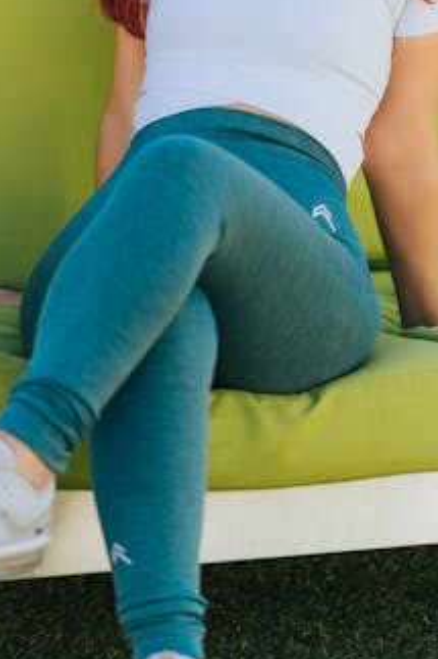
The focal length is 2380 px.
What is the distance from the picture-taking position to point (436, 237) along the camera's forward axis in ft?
10.1

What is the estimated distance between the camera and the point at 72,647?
10.2ft

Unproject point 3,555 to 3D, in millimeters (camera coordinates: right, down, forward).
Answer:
(-220, 230, 2442)

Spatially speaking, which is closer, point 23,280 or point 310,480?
point 310,480

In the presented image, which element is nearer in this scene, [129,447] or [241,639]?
[129,447]

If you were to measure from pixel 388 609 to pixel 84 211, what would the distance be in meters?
0.88

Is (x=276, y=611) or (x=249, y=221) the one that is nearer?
(x=249, y=221)

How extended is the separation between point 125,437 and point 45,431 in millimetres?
101

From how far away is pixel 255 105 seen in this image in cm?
292

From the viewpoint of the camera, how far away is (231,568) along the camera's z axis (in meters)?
3.57

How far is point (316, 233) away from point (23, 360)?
364 millimetres

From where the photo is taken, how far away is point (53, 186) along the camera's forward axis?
10.7 feet

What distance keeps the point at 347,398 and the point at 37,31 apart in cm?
85

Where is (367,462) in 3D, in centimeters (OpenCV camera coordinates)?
(17, 15, 276)

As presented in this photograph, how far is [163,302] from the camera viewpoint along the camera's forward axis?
95.4 inches

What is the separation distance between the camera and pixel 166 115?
2.95 metres

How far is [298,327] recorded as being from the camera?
2.64m

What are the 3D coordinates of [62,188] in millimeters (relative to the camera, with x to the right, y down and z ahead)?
(-217, -194, 3281)

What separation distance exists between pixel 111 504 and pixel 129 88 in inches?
31.9

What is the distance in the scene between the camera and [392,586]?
348 centimetres

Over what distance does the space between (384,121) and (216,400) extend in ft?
1.90
